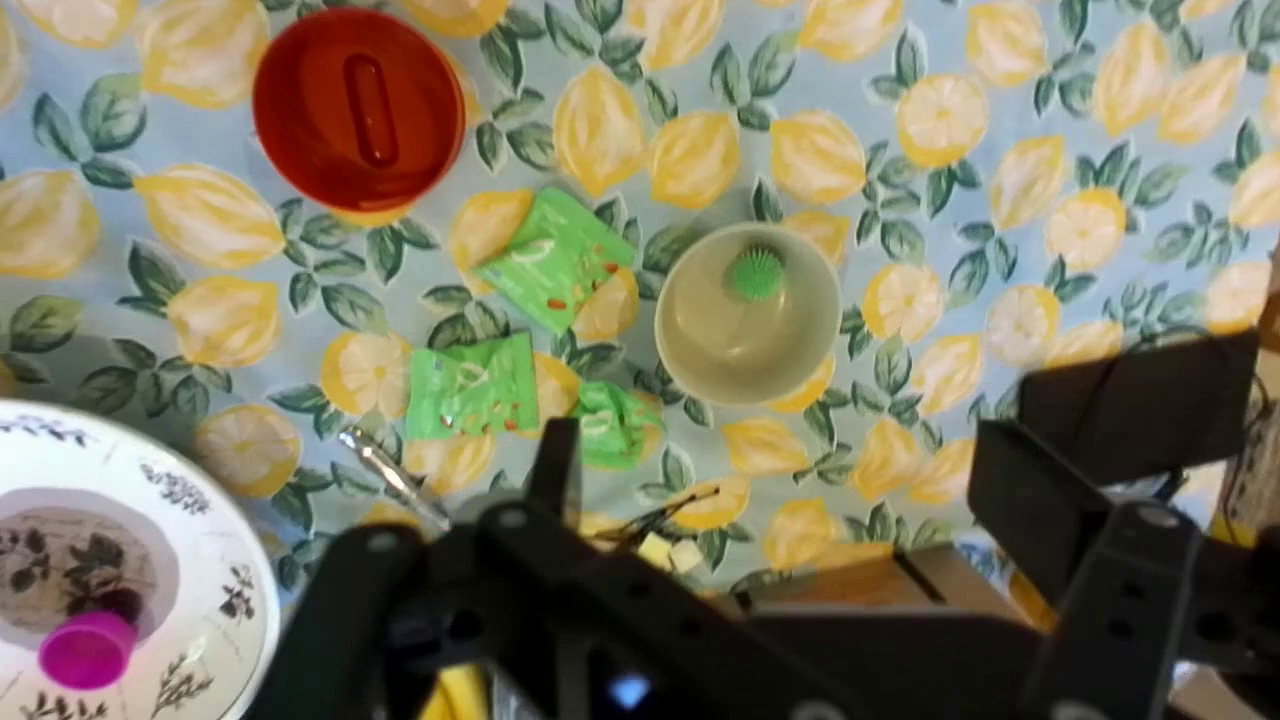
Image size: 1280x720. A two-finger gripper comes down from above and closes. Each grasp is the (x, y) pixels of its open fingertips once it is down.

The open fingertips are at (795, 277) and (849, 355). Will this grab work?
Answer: No

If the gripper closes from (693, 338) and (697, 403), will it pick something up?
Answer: No

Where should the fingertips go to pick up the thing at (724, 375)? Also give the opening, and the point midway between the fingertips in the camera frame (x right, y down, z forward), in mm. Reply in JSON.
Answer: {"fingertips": [[645, 360], [722, 317]], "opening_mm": 68, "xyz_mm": [32, -17, 568]}

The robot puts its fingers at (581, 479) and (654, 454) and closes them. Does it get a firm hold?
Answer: No

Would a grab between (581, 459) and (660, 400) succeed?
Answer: Yes

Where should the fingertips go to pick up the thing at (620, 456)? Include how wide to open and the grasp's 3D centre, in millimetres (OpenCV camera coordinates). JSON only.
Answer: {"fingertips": [[578, 431], [667, 405]], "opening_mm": 78, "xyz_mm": [-16, 48, 610]}

